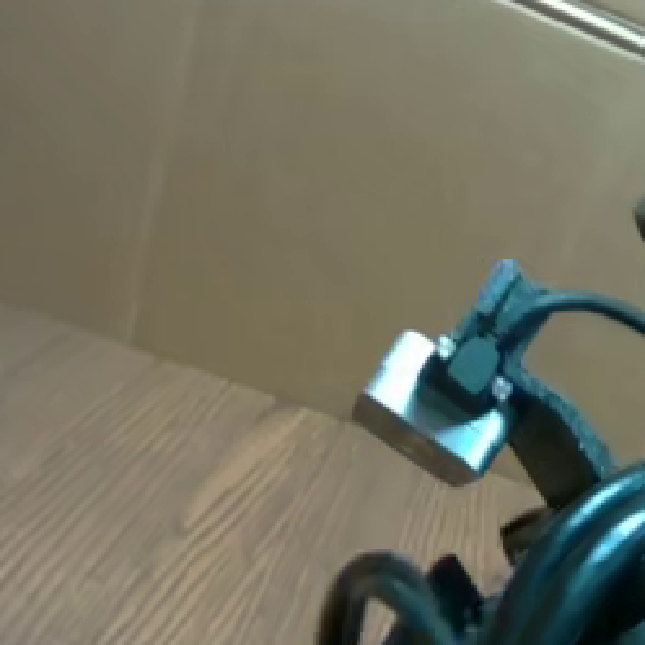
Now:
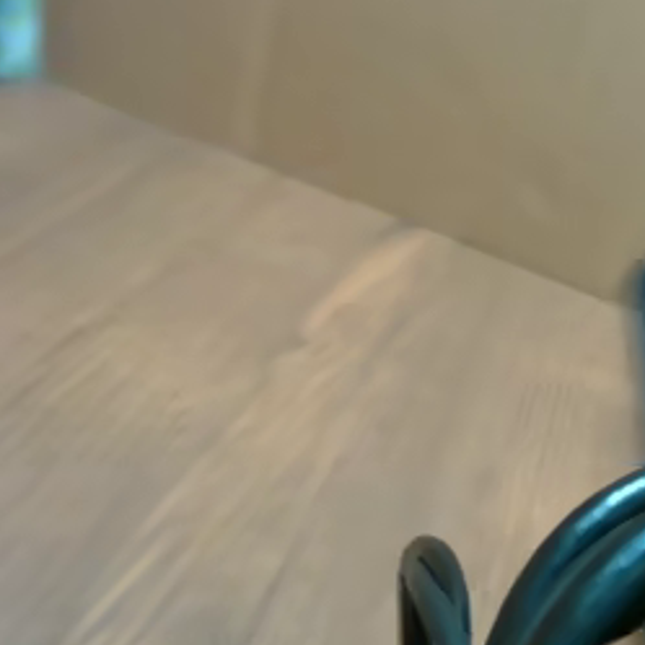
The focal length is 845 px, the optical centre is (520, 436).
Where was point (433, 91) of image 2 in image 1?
[310, 284]
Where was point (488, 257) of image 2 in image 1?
[365, 431]
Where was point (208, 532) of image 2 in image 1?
out of view
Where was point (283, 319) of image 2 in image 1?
[163, 508]
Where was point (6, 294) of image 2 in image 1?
out of view
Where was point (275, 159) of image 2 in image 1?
[156, 344]
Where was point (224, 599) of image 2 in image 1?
out of view
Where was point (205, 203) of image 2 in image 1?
[85, 392]
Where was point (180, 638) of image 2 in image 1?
out of view
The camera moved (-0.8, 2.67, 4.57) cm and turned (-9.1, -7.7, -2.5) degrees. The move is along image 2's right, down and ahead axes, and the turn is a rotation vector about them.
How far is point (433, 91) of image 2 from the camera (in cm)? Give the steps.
Same point in image 1: (310, 284)
Lens distortion: small
Corrected for the turn = (310, 284) rotated by (9.1, 7.7, 2.5) degrees = (431, 139)
Disparity in y = 139 − 91 = 48 px
Pixels from centre = 139 − 436 = -297 px
Depth = (focal length × move down − pixels from centre × move ahead) ÷ disparity = (845 × 2.67 − (-297) × 4.57) ÷ 48 = (2256.15 − (-1357.29)) ÷ 48 = 3613.44 ÷ 48 = 75.3 cm
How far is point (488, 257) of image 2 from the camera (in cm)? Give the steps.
Same point in image 1: (365, 431)
Lens distortion: small
Corrected for the turn = (365, 431) rotated by (9.1, 7.7, 2.5) degrees = (482, 292)
Disparity in y = 292 − 257 = 35 px
Pixels from centre = 292 − 436 = -144 px
Depth = (focal length × move down − pixels from centre × move ahead) ÷ disparity = (845 × 2.67 − (-144) × 4.57) ÷ 35 = (2256.15 − (-658.08)) ÷ 35 = 2914.23 ÷ 35 = 83.3 cm
